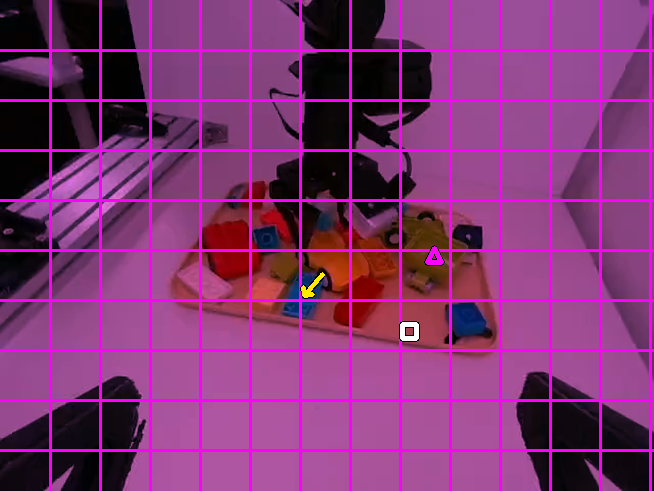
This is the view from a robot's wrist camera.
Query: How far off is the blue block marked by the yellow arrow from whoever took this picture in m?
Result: I'd say 0.45 metres.
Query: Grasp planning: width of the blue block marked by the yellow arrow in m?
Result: Around 0.04 metres across.
